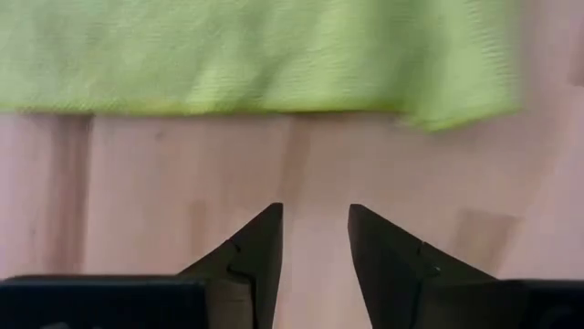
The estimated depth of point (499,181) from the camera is 15 cm.
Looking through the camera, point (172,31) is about 12 cm away.
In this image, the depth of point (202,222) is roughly 14 cm.
